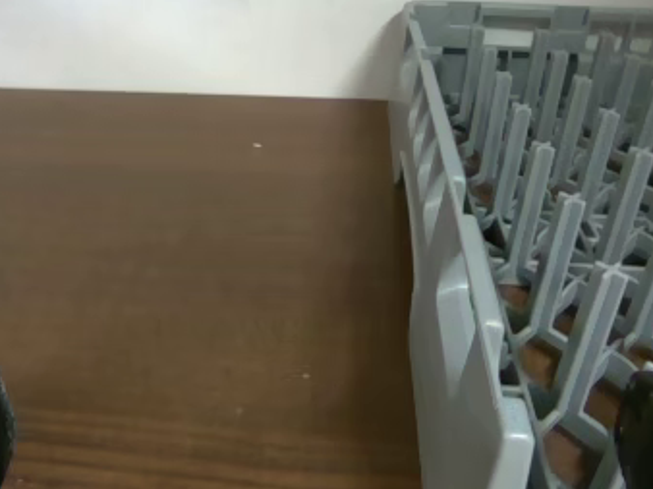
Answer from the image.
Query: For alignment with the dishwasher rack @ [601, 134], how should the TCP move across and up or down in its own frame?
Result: Right 17.5 centimeters and down 6.5 centimeters
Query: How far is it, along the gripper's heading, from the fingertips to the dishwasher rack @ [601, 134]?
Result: Approximately 27.9 centimeters
